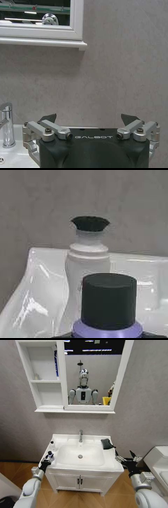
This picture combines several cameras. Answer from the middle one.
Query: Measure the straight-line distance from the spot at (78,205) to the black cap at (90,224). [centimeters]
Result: 25.1 cm
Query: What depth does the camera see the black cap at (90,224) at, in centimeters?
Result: 30.4 cm
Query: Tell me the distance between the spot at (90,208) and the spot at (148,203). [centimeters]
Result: 9.5 cm
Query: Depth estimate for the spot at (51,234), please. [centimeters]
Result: 55.8 cm
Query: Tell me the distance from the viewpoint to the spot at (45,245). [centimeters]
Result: 56.2 cm
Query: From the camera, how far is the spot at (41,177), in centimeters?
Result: 53.9 cm
